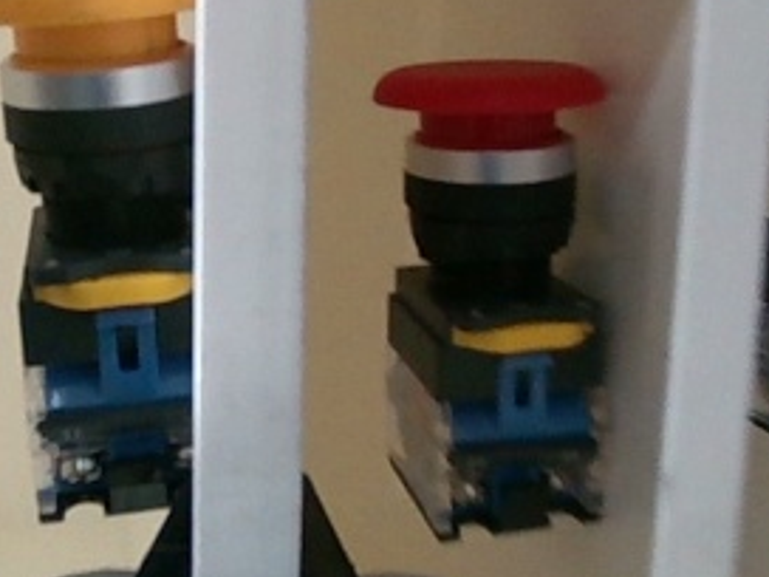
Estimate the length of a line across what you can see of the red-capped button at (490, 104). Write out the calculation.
Real span ≈ 3.1 cm
Edge pixels: (385, 104), (580, 104)
Span in pixels = 580 − 385 = 195 px
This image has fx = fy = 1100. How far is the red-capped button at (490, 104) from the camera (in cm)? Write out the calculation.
Distance = focal length × real span / span in pixels = 1100 × 3.1 / 195 = 17.5 cm
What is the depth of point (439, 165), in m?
0.180
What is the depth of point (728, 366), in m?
0.149
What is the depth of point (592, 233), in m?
0.183
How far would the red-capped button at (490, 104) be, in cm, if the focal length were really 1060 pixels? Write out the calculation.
Distance = focal length × real span / span in pixels = 1060 × 3.1 / 195 = 16.9 cm
